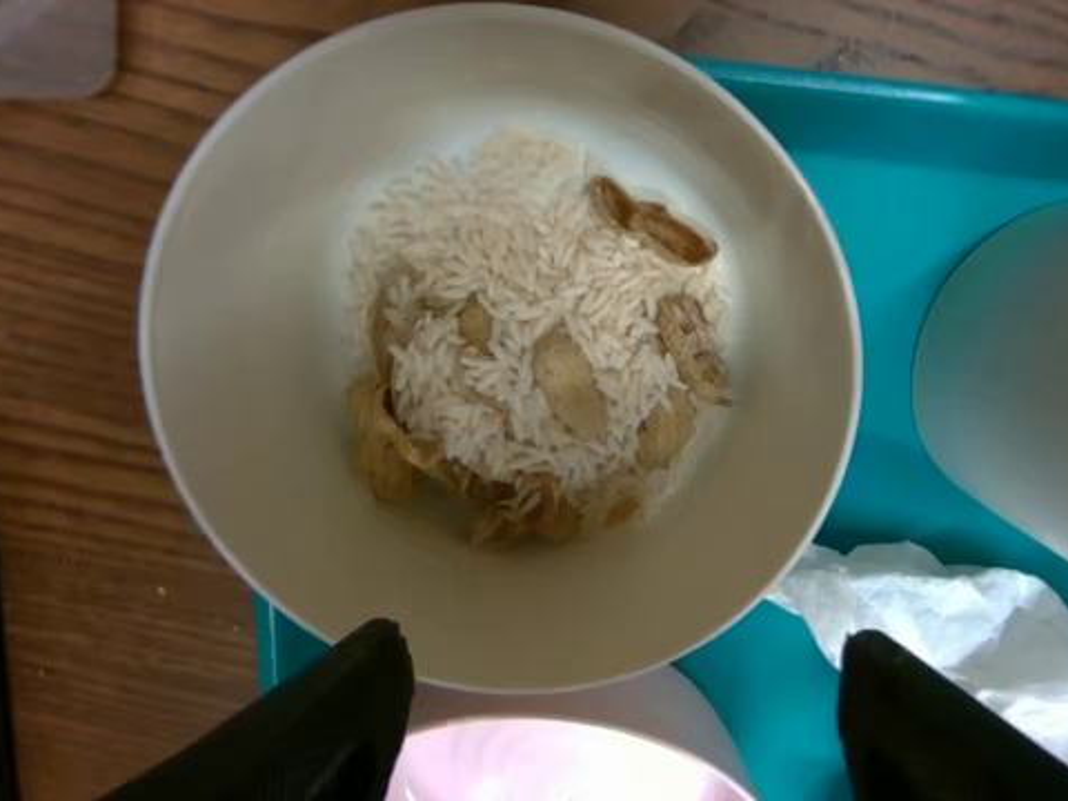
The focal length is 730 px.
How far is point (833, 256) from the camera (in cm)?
11.8
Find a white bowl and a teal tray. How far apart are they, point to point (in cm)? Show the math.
White bowl: at (559, 619), depth: about 15.1 cm
Teal tray: at (928, 159), depth: about 15.2 cm
Difference across the image: about 12.4 cm
Depth difference = 15.2 - 15.1 = 0.1 cm
Total distance = sqrt(difference across the image^2 + depth difference^2) = sqrt(12.4^2 + 0.1^2) = 12.4 cm
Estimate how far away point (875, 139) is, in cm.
14.9
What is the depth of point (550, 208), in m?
0.149
